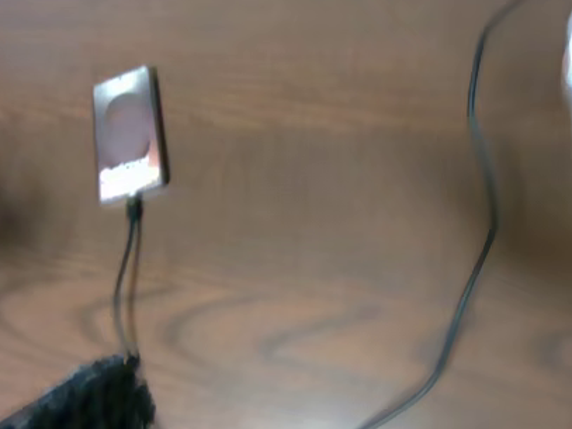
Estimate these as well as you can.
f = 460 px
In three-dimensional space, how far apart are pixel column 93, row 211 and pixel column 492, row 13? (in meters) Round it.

0.49

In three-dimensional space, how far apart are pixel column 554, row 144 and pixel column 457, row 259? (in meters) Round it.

0.15

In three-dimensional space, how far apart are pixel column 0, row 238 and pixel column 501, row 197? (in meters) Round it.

0.53

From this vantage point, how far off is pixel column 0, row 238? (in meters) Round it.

0.54

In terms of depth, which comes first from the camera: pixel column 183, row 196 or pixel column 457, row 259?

pixel column 457, row 259

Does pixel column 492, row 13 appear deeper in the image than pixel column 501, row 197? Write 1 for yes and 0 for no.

1

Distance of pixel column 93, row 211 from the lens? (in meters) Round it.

0.52

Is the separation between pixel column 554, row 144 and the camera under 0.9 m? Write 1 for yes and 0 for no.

1

